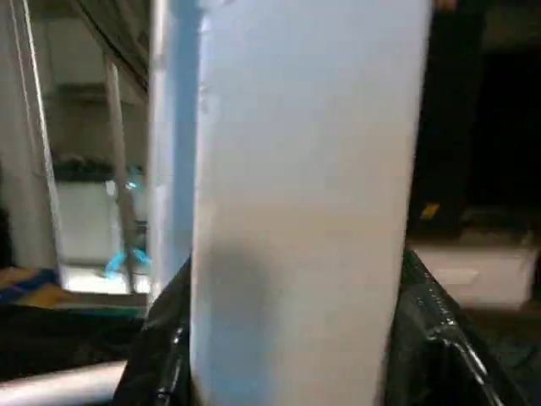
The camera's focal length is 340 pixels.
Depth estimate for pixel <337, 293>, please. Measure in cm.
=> Relative to the camera, pixel <337, 293> sits at a depth of 7 centimeters.
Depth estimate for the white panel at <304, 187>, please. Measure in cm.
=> Relative to the camera, the white panel at <304, 187> sits at a depth of 7 centimeters.
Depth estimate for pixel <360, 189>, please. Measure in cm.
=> Relative to the camera, pixel <360, 189> sits at a depth of 7 centimeters.
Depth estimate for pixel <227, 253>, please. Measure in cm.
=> Relative to the camera, pixel <227, 253> sits at a depth of 7 centimeters.
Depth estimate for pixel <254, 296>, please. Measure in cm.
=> Relative to the camera, pixel <254, 296> sits at a depth of 7 centimeters.
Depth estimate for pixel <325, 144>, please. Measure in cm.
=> Relative to the camera, pixel <325, 144> sits at a depth of 7 centimeters.
